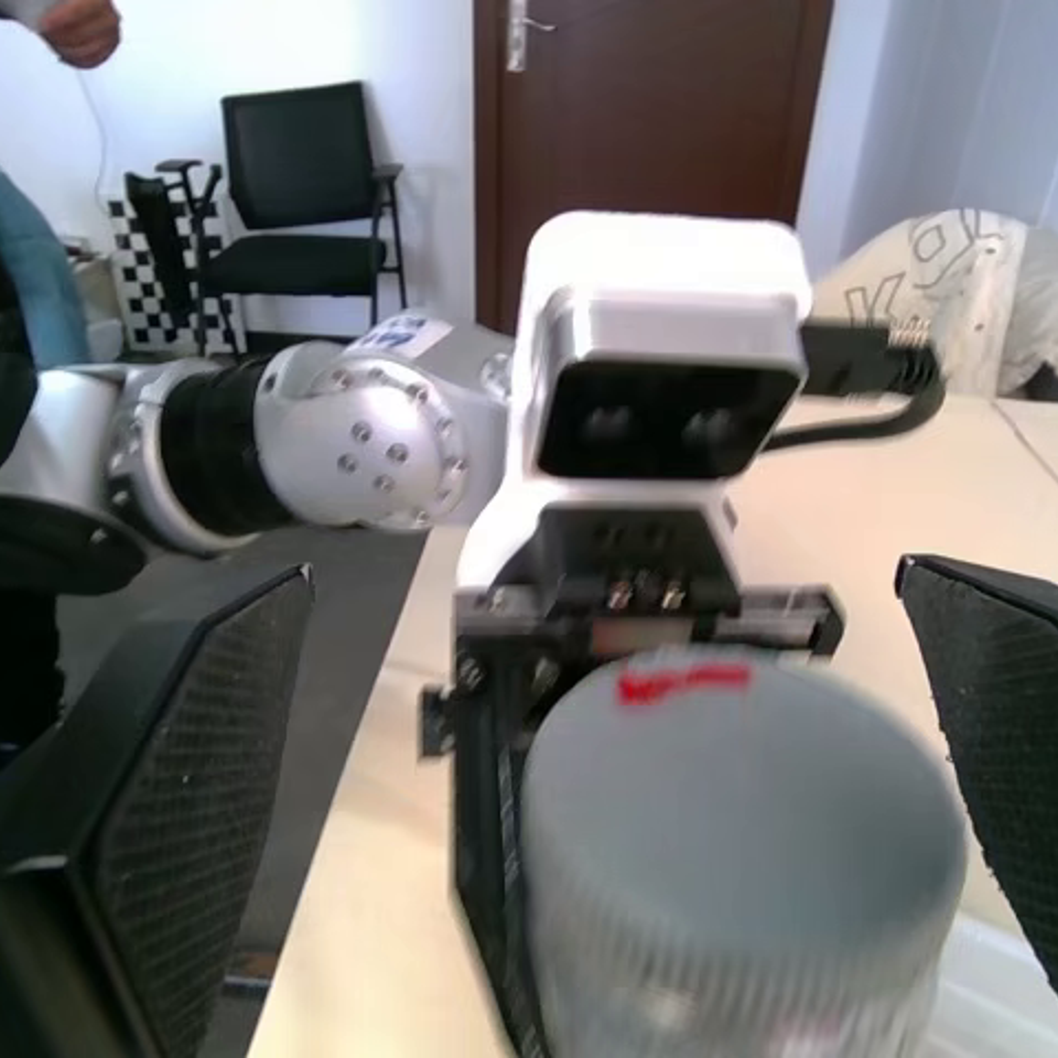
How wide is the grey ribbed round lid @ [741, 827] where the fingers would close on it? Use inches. 1.8
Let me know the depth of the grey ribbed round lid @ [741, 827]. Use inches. 3.5
